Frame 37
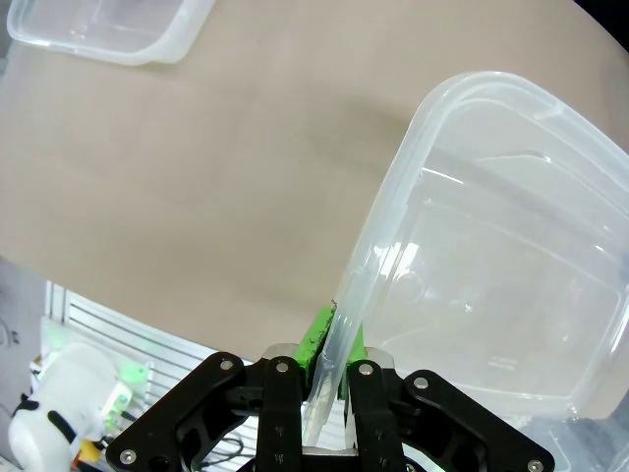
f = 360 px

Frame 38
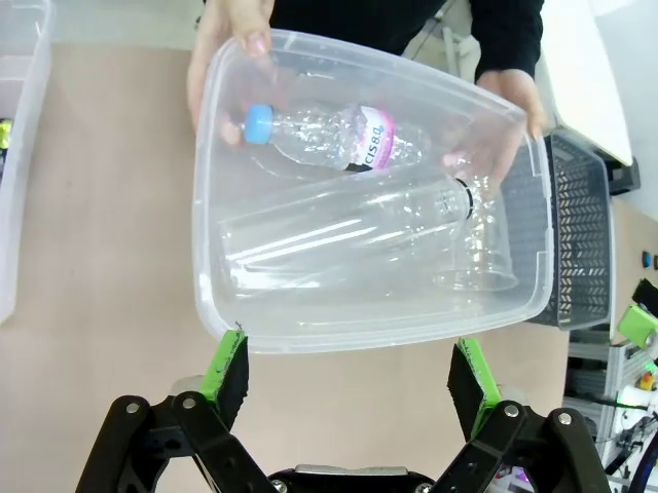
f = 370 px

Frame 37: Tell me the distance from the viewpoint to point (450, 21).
About 12.6 in from the camera.

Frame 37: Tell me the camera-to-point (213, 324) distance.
Maybe 15.5 in.

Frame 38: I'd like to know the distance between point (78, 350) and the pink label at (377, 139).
Somewhere around 14.0 in.

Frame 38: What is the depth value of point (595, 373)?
The camera is 62.0 in from point (595, 373).

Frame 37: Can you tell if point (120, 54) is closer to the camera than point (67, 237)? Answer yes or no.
Yes

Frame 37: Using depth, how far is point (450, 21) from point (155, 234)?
15.8 in or so.

